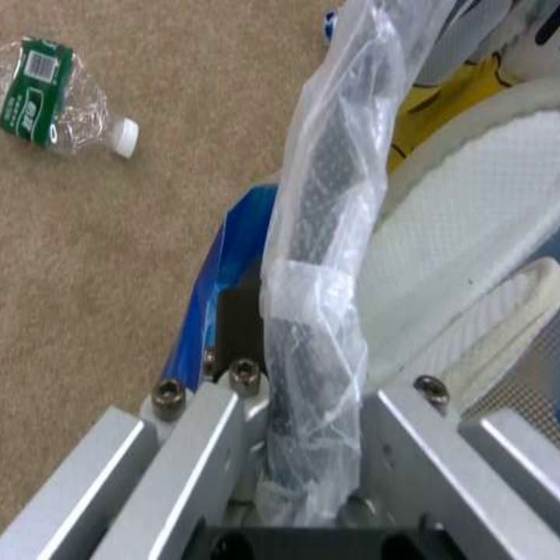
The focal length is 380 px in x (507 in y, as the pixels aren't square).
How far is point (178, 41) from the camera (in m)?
0.49
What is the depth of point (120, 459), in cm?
7.3
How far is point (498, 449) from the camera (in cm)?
7.5
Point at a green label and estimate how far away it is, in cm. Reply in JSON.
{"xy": [33, 103], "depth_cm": 38.5}
